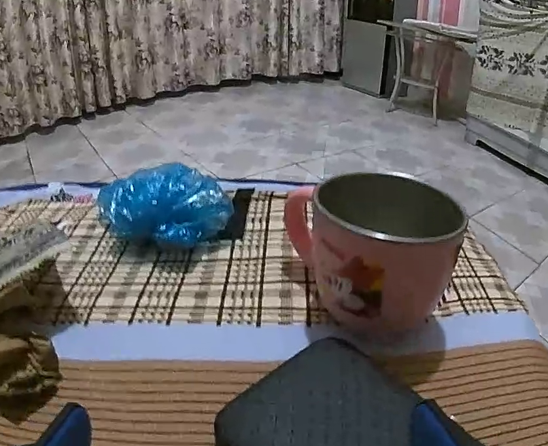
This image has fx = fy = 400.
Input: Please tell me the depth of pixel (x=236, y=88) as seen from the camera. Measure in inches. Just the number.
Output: 99
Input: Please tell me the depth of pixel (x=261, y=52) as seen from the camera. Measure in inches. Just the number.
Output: 100
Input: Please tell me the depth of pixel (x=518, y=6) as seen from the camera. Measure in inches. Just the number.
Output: 56
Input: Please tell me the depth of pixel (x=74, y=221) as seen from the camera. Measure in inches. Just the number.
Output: 12
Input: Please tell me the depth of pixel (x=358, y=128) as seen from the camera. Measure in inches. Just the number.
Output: 77
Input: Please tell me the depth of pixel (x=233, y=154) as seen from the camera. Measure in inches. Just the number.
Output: 63
